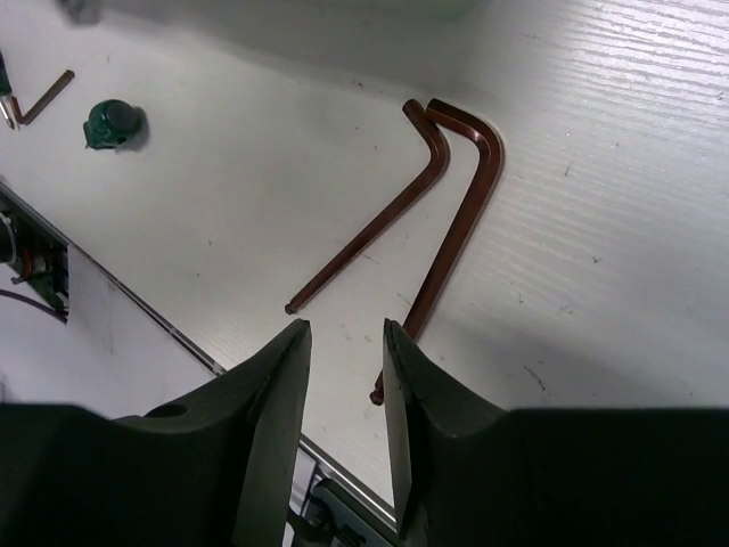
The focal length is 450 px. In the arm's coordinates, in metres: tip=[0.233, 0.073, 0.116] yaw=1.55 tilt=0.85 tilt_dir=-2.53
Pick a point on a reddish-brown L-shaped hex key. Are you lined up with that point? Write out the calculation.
Reddish-brown L-shaped hex key: pixel (457, 120)
Spot straight below the gripper: (466, 273)
Offset right in the picture: about -0.008 m
Offset up in the picture: about 0.076 m
Picture right, in the arm's axes = (cos(yaw), sin(yaw)) = (cos(1.55), sin(1.55)) = (0.021, 1.000)
Picture up, in the arm's axes = (-sin(yaw), cos(yaw)) = (-1.000, 0.021)
Move = offset right * picture right + offset up * picture up = -0.008 * (0.021, 1.000) + 0.076 * (-1.000, 0.021) = (-0.076, -0.006) m
Target = tip + move = (0.233, 0.073) + (-0.076, -0.006) = (0.157, 0.067) m
Length of the move = sqrt((-0.076)^2 + (-0.006)^2) = 0.076 m
Lined up (within 0.02 m)? 0.076 >= 0.02, so no
